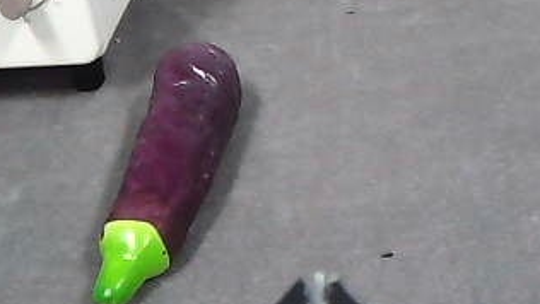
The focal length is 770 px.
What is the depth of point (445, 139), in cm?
38.7
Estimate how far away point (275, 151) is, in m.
0.385
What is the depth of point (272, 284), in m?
0.305
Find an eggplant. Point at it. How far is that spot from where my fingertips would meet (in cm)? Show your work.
Where the fingertips would meet: at (322, 297), depth ≈ 13.4 cm
Eggplant: at (185, 130), depth ≈ 33.8 cm
Ahead = object depth - fingertip depth = 33.8 - 13.4 = 20.4 cm
Right of the fingertips ≈ -6.0 cm
Down from the fingertips ≈ -3.4 cm
Total distance = √(ahead² + right² + down²) = √(20.4² + (-6.0)² + (-3.4)²) = 21.5 cm
